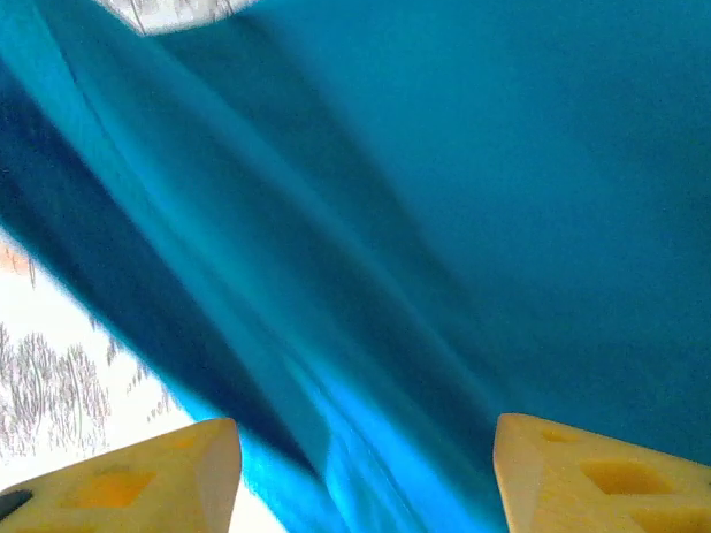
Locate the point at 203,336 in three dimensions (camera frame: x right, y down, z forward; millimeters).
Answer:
(-51, 24, 151)

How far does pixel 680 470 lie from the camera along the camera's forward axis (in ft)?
0.22

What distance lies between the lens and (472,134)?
0.522 feet

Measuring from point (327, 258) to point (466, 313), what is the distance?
0.167ft

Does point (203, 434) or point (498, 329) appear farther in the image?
point (498, 329)

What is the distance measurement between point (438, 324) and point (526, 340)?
0.03 meters

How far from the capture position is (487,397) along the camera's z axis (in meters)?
0.15

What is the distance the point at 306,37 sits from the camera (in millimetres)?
166

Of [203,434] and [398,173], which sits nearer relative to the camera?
[203,434]

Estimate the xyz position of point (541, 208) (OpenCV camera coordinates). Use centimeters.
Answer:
(6.5, -2.0, 15.5)

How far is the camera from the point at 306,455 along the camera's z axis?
5.95 inches

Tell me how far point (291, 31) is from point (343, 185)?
0.06m

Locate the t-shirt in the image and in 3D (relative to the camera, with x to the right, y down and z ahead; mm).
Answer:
(451, 222), at (34, -15, 156)

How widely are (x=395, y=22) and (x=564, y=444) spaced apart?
151mm

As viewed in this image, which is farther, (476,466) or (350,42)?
(350,42)

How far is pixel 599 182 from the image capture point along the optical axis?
155mm

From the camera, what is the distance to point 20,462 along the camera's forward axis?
0.16 metres

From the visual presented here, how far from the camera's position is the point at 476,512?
0.14m
